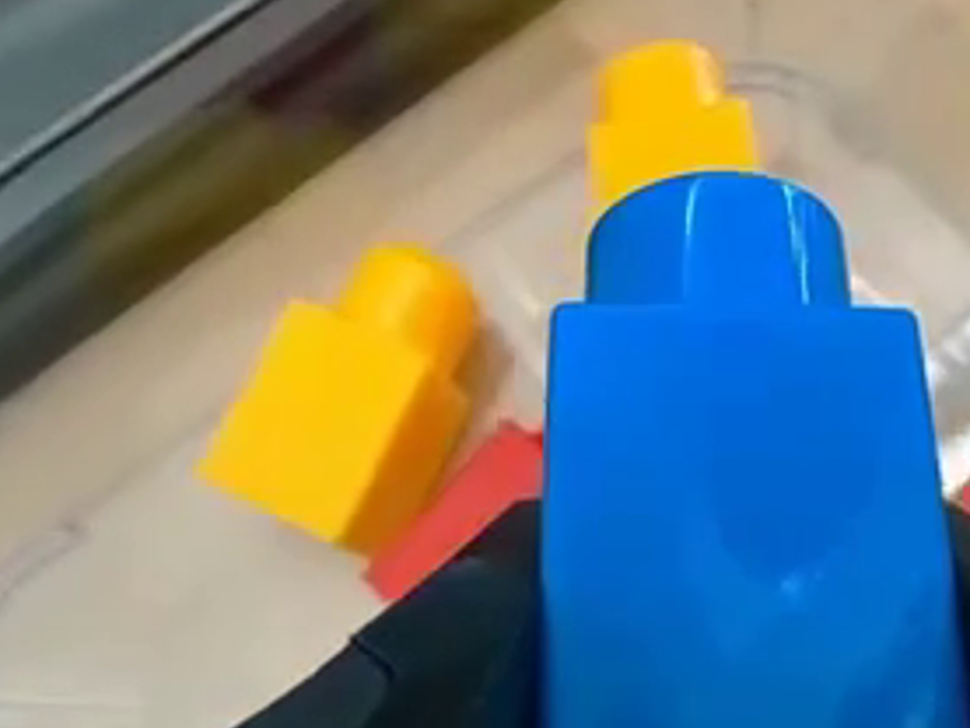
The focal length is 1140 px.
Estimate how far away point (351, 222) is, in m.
0.26
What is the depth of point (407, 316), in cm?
21.4
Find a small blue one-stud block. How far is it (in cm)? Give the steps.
Location: (740, 519)
Edge pixels: (544, 502), (940, 502)
Apparent span = 940 - 544 = 396 px
True span ~ 3.1 cm
Depth = focal length * true span / apparent span = 1140 * 3.1 / 396 = 8.9 cm
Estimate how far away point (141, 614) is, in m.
0.24
